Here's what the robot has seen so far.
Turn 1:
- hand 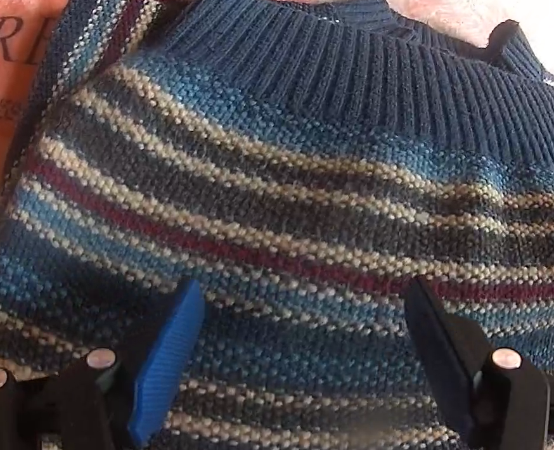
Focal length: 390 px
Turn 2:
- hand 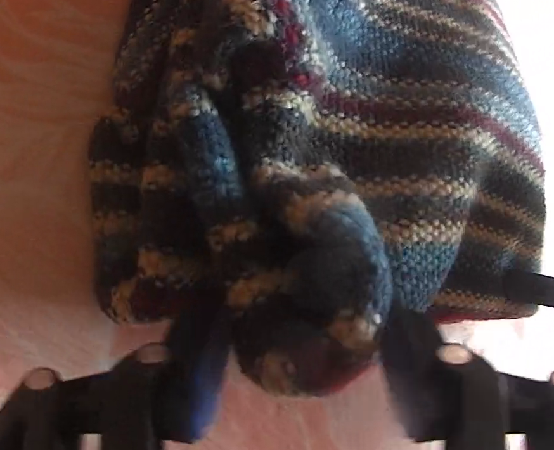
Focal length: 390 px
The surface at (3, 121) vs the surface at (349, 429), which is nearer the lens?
surface at (3, 121)
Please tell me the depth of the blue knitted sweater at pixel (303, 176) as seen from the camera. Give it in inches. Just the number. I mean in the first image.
6.4
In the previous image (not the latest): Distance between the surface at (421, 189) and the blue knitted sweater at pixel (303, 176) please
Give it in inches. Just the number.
2.1
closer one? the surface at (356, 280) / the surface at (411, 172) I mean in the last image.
surface at (356, 280)
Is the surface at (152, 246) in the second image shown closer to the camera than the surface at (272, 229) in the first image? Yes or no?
Yes
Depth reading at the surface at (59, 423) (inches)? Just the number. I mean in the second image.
2.5
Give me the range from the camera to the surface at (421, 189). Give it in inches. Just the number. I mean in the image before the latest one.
6.5
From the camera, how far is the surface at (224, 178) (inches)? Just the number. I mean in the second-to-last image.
6.2
